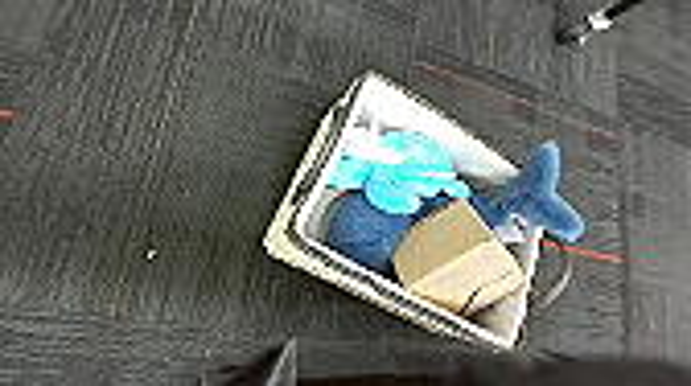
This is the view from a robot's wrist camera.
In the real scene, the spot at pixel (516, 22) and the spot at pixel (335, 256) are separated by thirty-two inches, point to point.
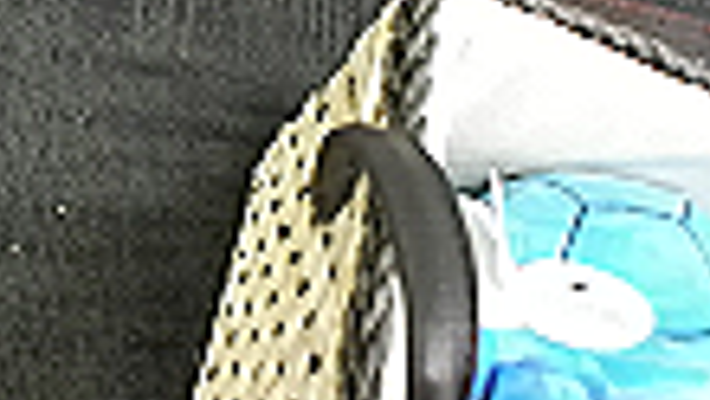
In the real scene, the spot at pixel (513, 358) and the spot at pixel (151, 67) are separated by ten inches, point to point.
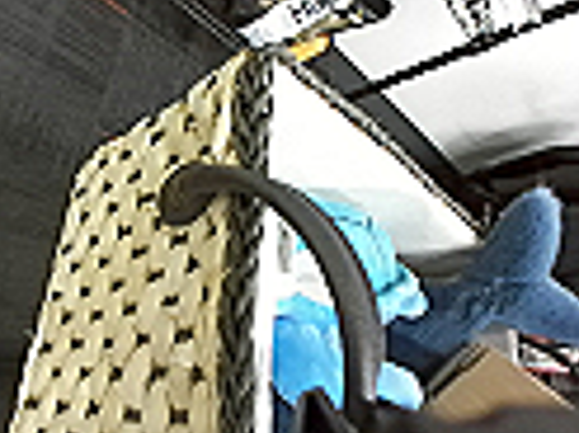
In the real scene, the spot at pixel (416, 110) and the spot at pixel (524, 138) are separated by eighteen inches, point to point.
